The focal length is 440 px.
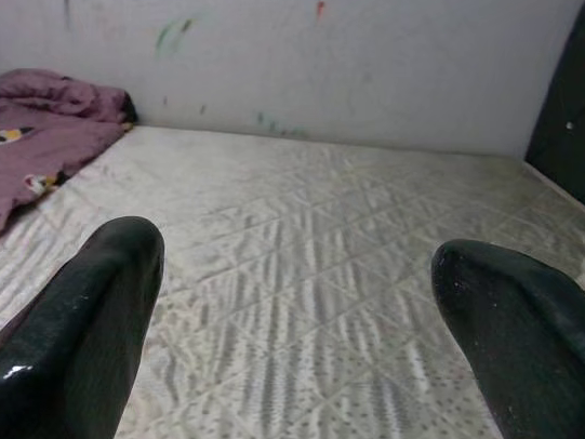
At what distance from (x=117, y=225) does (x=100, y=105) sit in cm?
132.0

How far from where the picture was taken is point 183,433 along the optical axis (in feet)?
1.571

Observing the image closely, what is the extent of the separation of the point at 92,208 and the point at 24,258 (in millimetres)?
199

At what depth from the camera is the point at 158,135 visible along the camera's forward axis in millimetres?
1317

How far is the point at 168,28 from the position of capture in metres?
1.281

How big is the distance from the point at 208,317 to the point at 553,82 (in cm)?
124.2

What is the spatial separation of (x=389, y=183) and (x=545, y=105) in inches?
23.03

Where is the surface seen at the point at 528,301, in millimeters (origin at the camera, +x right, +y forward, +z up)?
(38, 72, -13)

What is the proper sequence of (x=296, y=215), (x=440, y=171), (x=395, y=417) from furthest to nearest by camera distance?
1. (x=440, y=171)
2. (x=296, y=215)
3. (x=395, y=417)

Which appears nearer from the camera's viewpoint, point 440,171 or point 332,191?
point 332,191

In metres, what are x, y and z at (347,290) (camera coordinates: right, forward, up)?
(0.092, 0.741, -0.120)

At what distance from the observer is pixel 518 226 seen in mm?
1023

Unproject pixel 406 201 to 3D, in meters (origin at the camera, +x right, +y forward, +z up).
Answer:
(0.275, 1.078, 0.043)

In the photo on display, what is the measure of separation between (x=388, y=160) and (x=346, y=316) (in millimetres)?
744

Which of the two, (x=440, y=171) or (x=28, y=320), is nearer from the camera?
(x=28, y=320)

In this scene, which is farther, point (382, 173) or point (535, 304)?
point (382, 173)

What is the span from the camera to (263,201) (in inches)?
39.29

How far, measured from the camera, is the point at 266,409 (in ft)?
1.701

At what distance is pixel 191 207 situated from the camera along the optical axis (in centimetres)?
93.9

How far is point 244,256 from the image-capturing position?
796 millimetres

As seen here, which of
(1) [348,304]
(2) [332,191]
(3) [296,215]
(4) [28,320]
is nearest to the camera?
(4) [28,320]

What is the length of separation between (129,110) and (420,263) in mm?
978

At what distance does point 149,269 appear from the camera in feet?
0.303
